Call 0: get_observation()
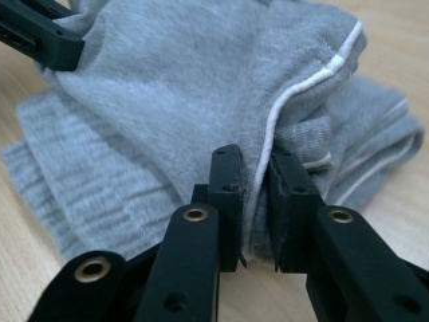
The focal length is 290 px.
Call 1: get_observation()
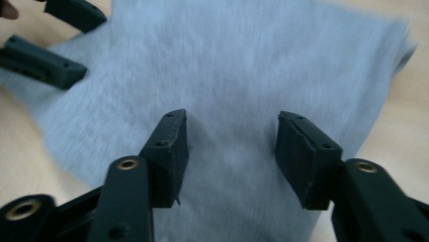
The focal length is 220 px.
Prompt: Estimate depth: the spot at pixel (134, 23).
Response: 0.165m

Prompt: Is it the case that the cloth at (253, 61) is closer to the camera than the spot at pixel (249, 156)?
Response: no

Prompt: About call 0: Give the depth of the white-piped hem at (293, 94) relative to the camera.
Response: 0.091m

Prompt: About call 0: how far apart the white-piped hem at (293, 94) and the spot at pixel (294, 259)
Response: 0.049m

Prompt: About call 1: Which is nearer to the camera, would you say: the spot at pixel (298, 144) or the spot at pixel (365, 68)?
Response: the spot at pixel (298, 144)

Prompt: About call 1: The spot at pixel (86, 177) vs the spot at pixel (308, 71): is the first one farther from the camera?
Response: no

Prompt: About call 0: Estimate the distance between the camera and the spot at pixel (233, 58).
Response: 0.133m

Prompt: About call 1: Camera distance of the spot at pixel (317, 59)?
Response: 0.145m

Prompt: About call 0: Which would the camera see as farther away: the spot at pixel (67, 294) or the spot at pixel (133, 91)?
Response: the spot at pixel (133, 91)

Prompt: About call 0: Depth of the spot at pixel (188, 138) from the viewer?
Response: 0.118m

